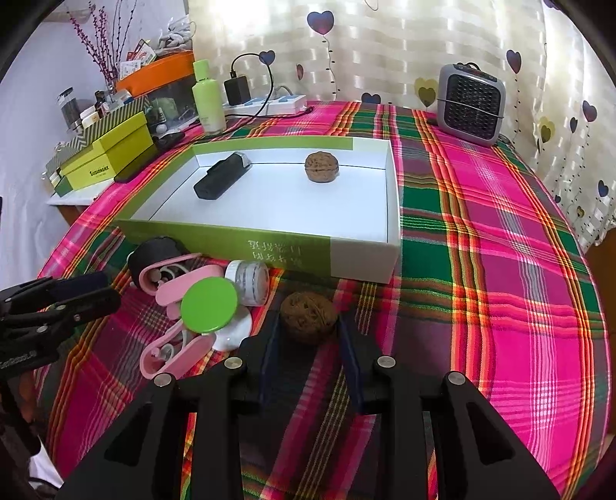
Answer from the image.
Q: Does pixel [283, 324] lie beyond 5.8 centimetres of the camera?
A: yep
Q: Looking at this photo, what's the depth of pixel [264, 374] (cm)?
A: 7.5 centimetres
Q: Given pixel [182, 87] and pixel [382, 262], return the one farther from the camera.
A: pixel [182, 87]
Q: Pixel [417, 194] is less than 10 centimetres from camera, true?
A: nope
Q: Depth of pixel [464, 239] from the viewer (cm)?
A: 15.9 centimetres
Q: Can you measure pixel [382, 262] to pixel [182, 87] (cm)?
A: 67.8 centimetres
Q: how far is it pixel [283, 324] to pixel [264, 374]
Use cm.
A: 4.0 centimetres
